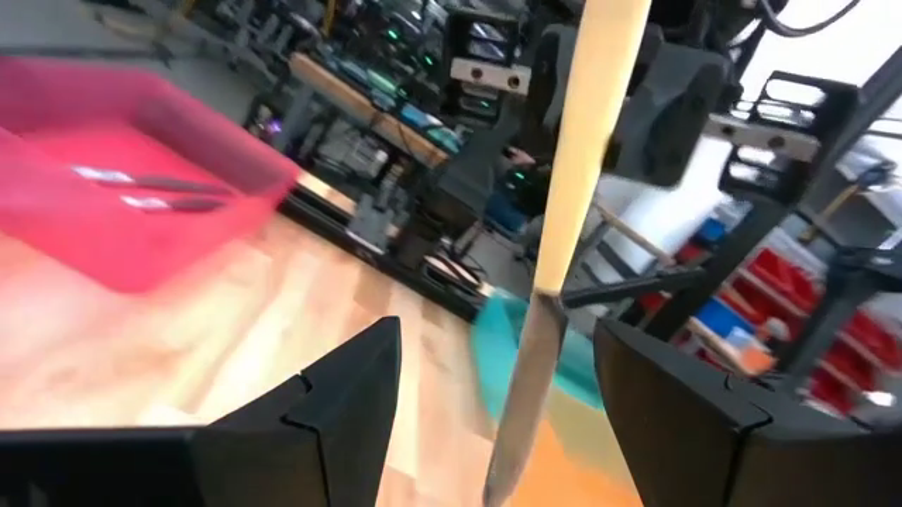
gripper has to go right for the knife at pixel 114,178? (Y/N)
N
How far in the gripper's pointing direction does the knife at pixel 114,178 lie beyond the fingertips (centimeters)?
Around 29.2 cm forward.
